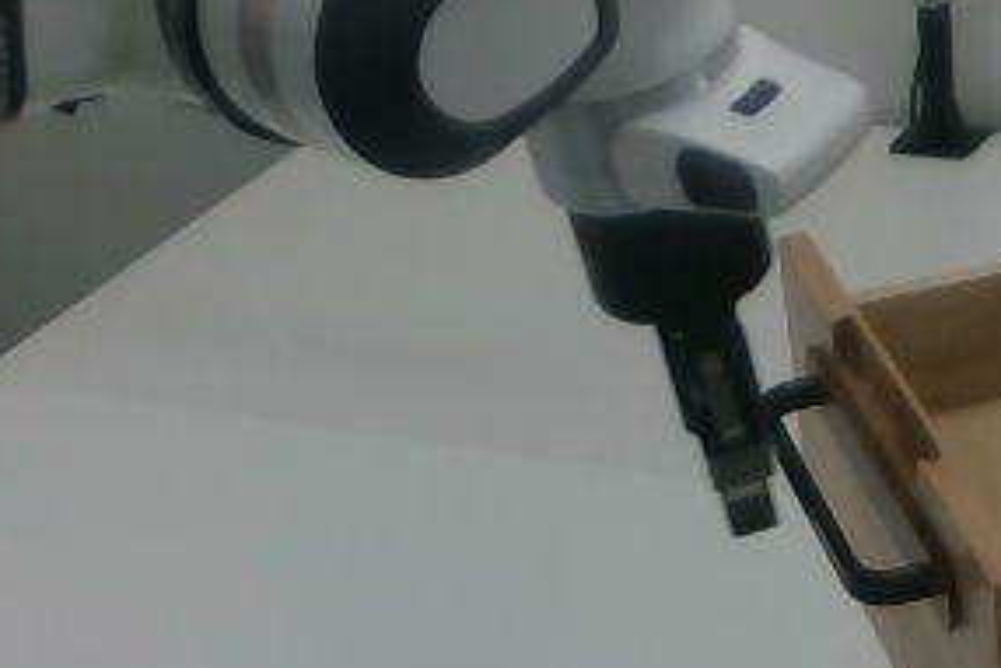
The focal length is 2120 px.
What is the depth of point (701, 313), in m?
0.811
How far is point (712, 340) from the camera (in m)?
0.819
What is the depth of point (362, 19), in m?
0.660
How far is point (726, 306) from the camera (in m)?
0.813
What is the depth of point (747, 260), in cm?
81.1
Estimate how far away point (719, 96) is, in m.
0.752
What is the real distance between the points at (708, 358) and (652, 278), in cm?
4.3
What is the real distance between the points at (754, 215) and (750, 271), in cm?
2.1
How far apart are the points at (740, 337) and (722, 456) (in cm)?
5.1
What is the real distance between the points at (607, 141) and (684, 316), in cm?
8.2
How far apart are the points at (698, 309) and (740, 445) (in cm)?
5.6
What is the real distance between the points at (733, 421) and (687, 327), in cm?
4.0
